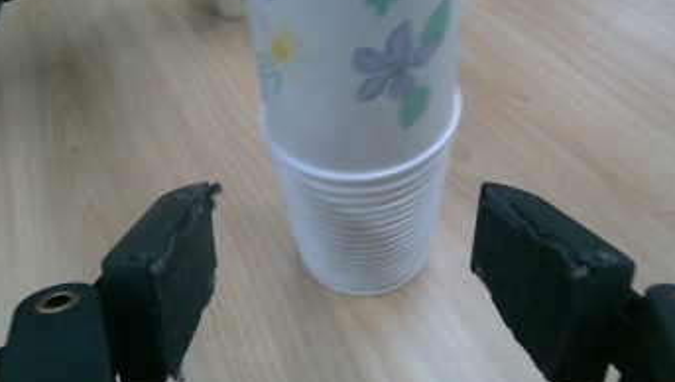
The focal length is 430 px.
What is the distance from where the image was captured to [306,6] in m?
0.099

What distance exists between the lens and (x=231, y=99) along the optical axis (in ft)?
1.020

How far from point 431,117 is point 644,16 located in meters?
0.299

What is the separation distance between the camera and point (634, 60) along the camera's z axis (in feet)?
0.996

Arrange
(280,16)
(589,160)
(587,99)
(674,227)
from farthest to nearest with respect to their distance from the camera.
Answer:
(587,99)
(589,160)
(674,227)
(280,16)

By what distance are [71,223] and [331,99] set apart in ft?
0.729

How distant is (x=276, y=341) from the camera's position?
20.9 cm

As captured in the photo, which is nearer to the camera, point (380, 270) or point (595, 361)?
point (595, 361)

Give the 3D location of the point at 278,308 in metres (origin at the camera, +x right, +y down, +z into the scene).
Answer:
(-0.031, 0.060, 0.219)

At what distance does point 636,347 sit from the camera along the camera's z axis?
0.224 ft

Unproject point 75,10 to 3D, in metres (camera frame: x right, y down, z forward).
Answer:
(-0.257, -0.177, 0.399)

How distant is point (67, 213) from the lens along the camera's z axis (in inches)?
10.31

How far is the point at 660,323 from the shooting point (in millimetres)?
63

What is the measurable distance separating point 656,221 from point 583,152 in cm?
5.3

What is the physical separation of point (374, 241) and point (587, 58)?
0.779 feet

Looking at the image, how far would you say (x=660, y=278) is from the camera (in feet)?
0.710

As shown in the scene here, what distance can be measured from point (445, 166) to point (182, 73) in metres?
0.249

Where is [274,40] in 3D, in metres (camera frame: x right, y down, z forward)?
(-0.017, -0.039, 0.111)

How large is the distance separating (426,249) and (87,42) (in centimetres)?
35.0

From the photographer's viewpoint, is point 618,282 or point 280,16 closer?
point 618,282

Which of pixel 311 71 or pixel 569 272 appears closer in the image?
pixel 569 272

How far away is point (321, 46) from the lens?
0.347ft

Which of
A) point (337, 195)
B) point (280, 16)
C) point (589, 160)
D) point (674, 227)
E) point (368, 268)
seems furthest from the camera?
point (589, 160)
